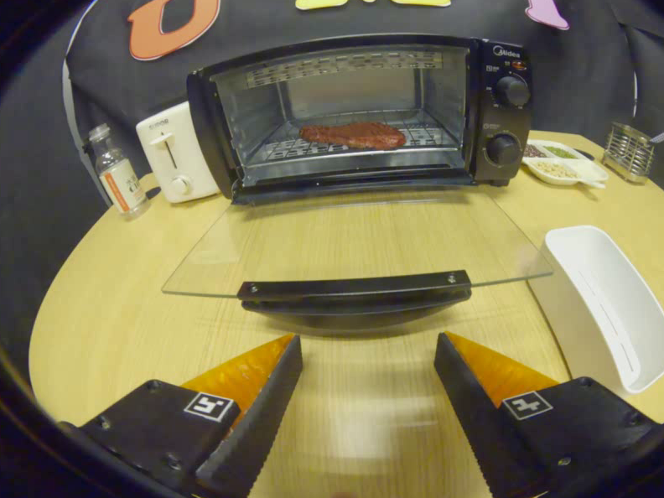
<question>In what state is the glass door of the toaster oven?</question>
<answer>Open</answer>
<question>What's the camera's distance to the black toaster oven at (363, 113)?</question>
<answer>41 cm</answer>
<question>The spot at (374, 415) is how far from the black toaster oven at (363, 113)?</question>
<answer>47 cm</answer>
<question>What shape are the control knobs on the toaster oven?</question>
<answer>Round</answer>
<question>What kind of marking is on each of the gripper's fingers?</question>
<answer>A black and white square marker</answer>
